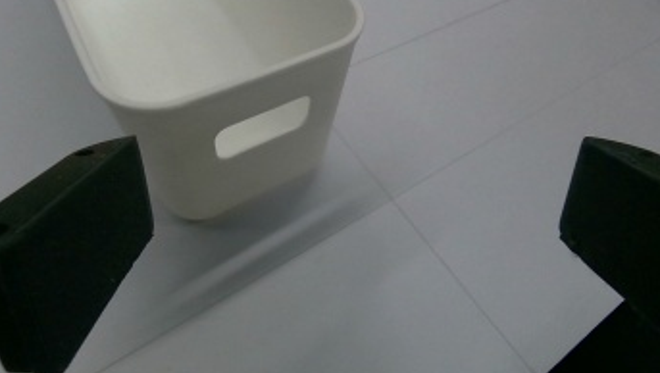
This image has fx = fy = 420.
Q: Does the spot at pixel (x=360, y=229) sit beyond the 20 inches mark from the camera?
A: Nope
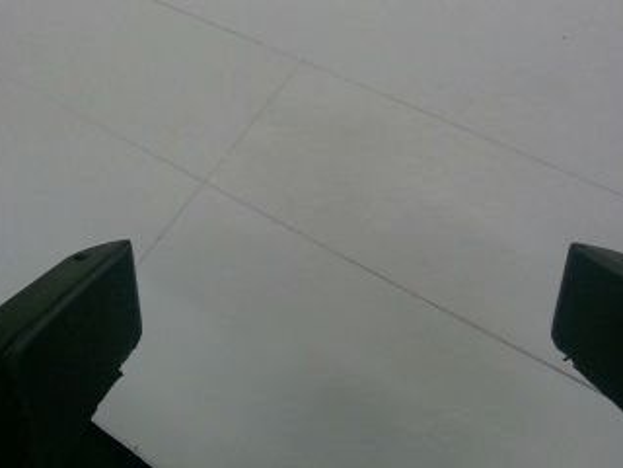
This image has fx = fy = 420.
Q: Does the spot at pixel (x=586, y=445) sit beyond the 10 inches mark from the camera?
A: Nope
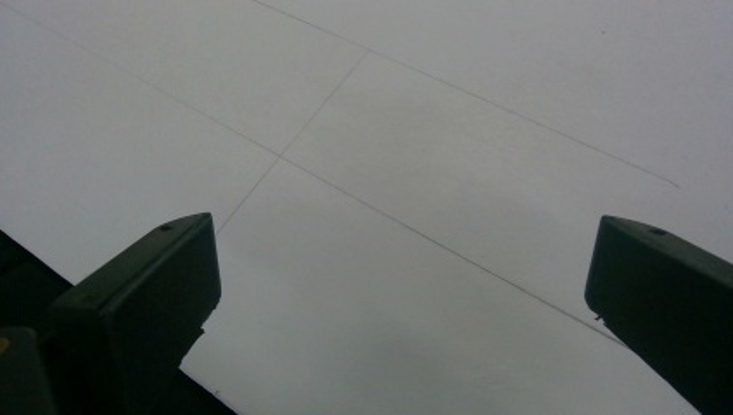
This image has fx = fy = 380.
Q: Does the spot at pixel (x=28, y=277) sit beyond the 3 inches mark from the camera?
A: Yep
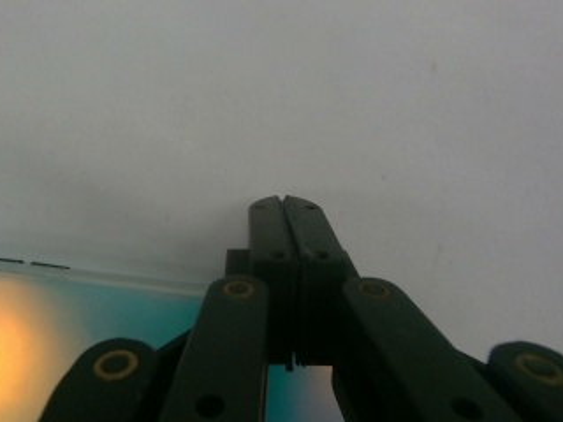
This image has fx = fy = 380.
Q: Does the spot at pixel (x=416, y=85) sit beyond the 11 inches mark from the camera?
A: Nope
